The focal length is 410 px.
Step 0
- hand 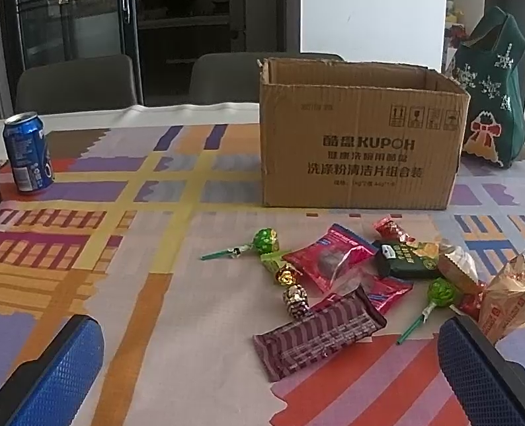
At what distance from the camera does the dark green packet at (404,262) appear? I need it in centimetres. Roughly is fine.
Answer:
36
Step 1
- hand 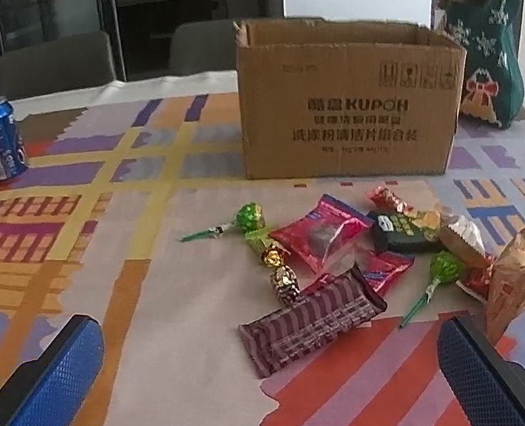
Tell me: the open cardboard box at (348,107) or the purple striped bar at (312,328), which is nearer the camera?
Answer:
purple striped bar
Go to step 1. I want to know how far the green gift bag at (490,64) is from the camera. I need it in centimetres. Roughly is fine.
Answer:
49
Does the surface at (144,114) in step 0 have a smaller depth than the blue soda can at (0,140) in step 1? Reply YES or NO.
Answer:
NO
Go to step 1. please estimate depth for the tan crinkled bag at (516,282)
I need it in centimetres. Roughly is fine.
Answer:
23
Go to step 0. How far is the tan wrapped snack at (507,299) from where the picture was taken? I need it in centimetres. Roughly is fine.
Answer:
26
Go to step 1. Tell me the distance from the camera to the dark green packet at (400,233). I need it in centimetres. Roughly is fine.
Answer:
33
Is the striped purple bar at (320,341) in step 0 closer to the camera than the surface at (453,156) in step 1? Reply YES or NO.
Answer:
YES
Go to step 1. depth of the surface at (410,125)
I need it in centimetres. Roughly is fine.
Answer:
40
